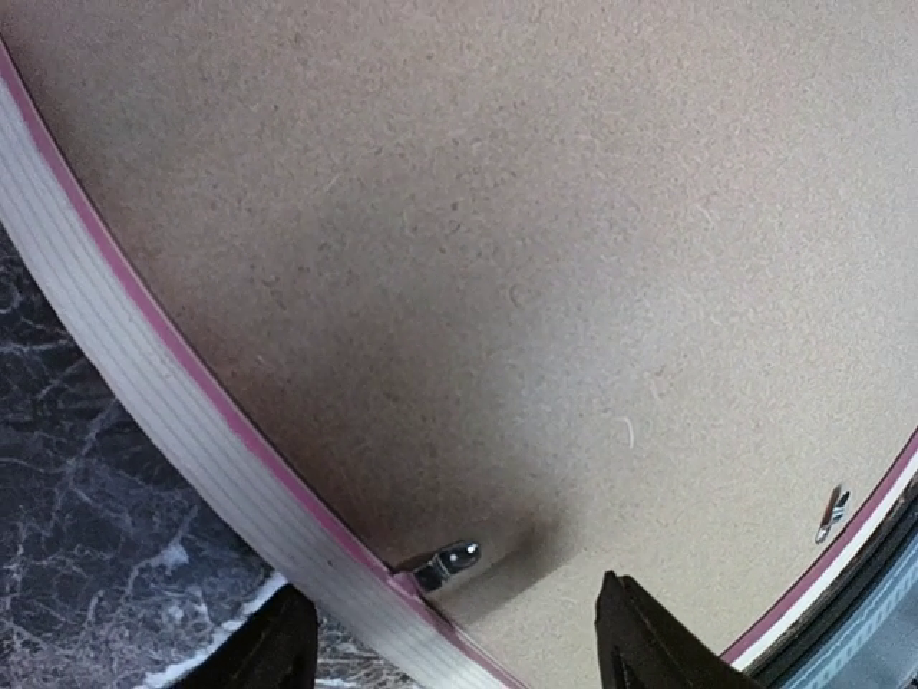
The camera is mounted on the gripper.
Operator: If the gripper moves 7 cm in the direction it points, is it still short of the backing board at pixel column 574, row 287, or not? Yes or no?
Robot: no
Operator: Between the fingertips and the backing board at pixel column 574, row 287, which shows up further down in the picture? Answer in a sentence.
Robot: In the picture, the fingertips appear further down.
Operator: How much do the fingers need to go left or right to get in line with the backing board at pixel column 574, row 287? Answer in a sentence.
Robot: For the fingers to line up with the backing board at pixel column 574, row 287, the hand should shift 0.9 in right.
